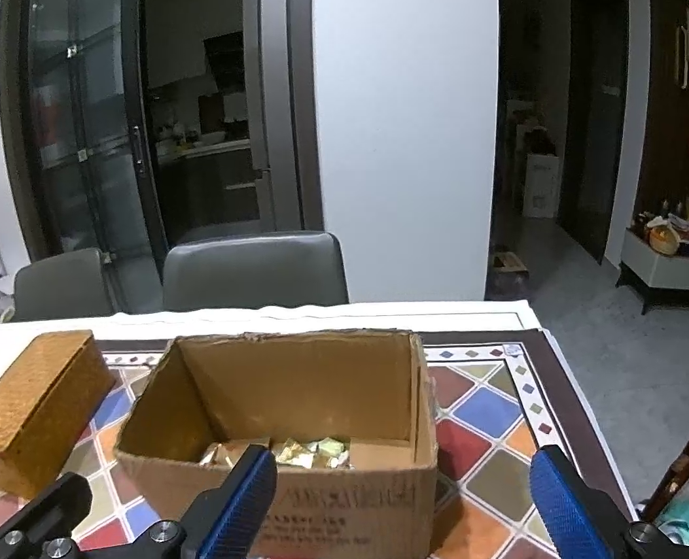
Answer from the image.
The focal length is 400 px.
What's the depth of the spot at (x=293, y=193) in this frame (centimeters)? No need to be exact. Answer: 150 centimeters
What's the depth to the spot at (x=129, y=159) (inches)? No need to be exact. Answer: 59 inches
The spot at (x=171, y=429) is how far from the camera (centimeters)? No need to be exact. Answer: 33 centimeters
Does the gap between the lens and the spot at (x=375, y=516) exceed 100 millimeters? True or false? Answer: true
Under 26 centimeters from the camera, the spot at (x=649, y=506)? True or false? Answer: false
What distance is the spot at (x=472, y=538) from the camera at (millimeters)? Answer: 290 millimeters
